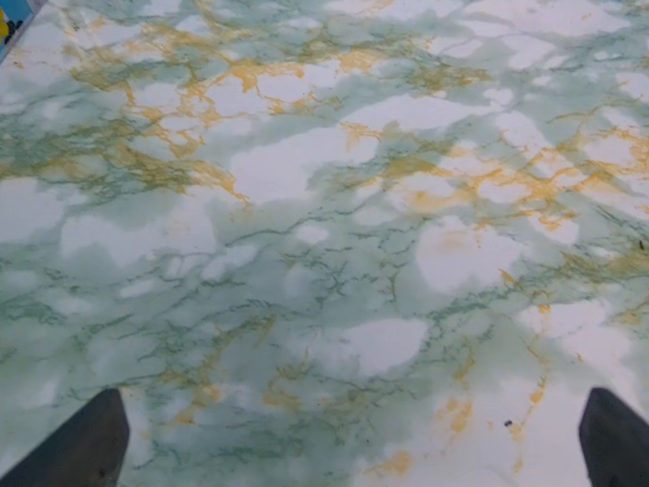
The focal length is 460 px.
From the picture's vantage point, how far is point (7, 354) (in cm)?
24.0

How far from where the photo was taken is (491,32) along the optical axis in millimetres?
341

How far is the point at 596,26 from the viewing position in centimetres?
34.3

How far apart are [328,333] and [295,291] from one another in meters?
0.026

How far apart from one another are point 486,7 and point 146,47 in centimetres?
27.5

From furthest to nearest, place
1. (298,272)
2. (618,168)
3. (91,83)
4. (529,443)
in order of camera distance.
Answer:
(91,83), (618,168), (298,272), (529,443)

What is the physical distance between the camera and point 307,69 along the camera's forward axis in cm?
32.2

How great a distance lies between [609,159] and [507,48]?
0.363ft

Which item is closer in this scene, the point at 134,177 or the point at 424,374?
the point at 424,374

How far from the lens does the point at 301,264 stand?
253mm

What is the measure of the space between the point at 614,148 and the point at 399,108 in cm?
14.0

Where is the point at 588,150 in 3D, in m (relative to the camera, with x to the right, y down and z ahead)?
(0.169, -0.056, 0.285)

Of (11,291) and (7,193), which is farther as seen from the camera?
(7,193)

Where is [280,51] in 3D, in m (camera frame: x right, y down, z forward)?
(-0.032, -0.136, 0.331)

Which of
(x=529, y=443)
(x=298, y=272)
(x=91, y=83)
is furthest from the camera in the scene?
(x=91, y=83)

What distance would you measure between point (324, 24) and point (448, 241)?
0.198 meters

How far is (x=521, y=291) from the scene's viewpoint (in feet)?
0.801

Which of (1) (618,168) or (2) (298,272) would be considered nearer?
(2) (298,272)

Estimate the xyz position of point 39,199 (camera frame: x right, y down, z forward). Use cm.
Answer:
(-16.7, -2.6, 27.8)

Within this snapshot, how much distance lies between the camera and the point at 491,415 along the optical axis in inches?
8.67

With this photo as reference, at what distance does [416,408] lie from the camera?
22.2cm

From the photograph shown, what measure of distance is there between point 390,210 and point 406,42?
5.76 inches

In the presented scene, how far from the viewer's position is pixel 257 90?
31.1 centimetres
